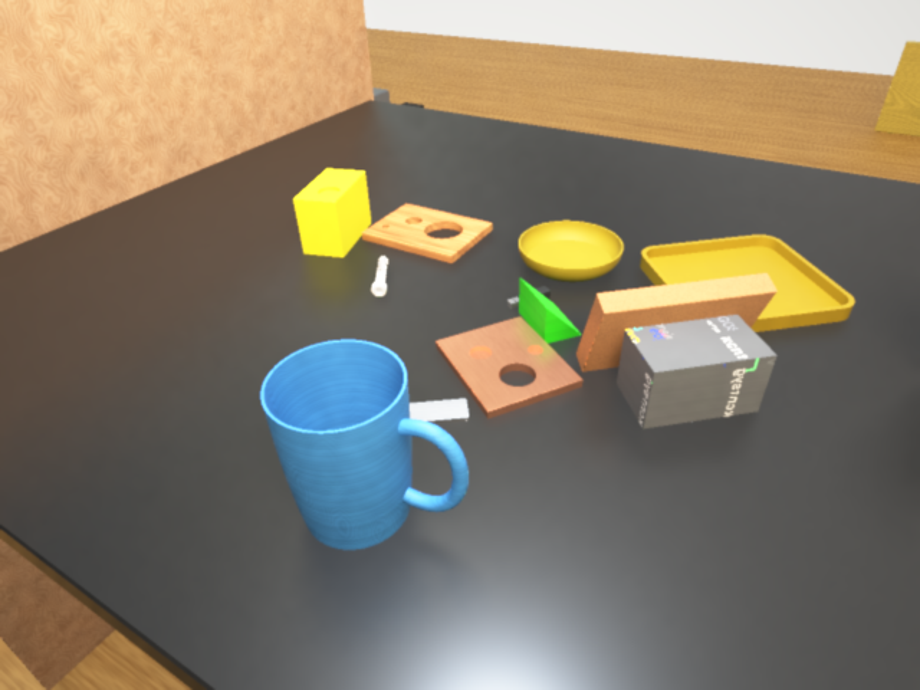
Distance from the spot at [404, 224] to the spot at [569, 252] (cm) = 20.7 centimeters
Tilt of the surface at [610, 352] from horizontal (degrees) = 70°
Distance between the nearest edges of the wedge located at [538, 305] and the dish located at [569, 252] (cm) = 3.7 centimeters
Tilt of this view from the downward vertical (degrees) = 54°
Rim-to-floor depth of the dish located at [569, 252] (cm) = 2.0 centimeters
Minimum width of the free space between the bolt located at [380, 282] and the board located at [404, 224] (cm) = 3.9 centimeters
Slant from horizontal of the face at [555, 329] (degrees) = 90°
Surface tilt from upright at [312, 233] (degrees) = 0°
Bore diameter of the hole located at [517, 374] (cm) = 3.2 centimeters
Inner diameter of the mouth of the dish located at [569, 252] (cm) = 11.1 centimeters
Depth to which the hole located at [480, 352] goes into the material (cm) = 0.5 centimeters
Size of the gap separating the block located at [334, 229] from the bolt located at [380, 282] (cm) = 5.1 centimeters
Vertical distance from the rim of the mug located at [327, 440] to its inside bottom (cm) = 10.8 centimeters
